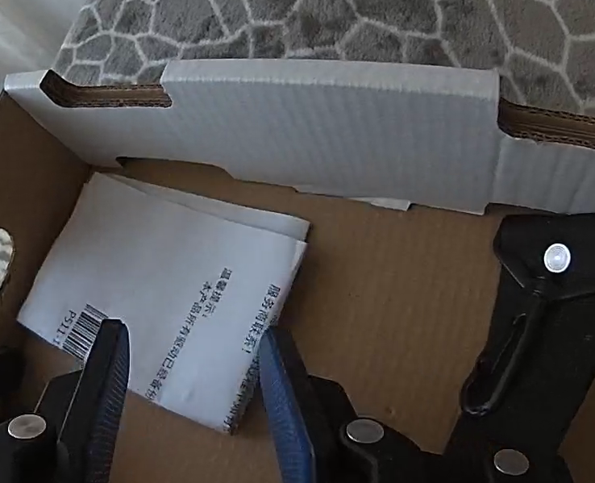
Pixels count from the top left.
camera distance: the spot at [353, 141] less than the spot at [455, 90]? No
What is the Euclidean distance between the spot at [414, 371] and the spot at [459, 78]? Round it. About 8 cm
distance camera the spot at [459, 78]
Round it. About 11 cm
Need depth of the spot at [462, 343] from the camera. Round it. About 14 cm
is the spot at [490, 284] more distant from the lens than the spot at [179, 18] No
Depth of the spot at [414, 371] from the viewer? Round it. About 15 cm
